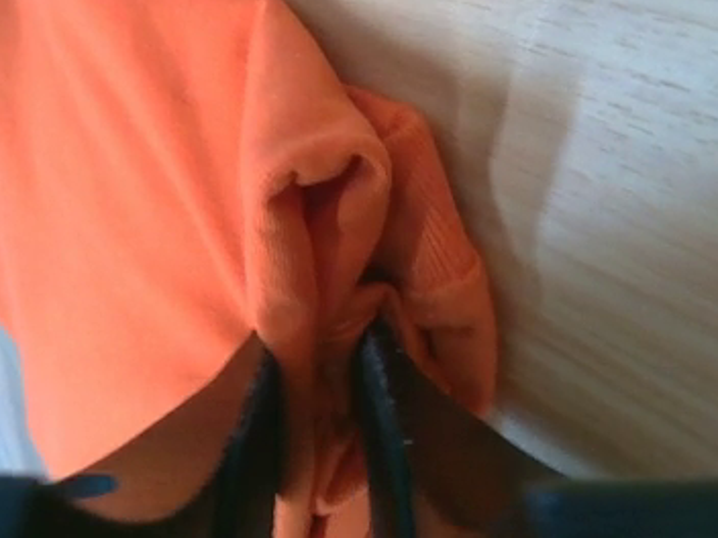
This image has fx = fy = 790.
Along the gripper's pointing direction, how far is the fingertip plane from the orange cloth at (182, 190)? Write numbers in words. Three centimetres.
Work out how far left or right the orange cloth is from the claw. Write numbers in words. Left: three centimetres.
